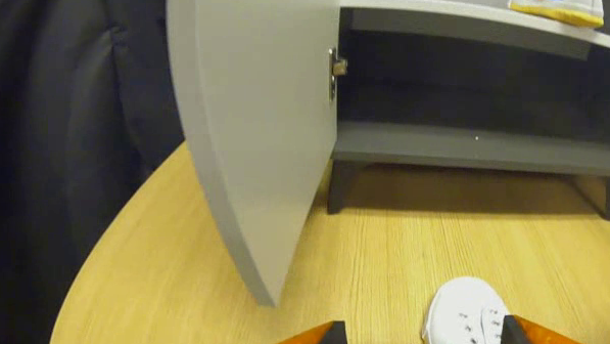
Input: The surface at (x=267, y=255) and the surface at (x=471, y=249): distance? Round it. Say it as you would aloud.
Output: Thirteen inches.
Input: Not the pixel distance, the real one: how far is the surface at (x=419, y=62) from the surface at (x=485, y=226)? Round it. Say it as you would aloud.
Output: Sixteen inches.
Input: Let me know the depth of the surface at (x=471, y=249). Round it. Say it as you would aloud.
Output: Sixteen inches.
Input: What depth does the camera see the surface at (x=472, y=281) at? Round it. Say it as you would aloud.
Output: Twelve inches.
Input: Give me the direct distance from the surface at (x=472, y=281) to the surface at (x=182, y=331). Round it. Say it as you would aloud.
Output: Fourteen inches.
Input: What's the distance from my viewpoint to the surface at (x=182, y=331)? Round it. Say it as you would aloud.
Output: Thirteen inches.
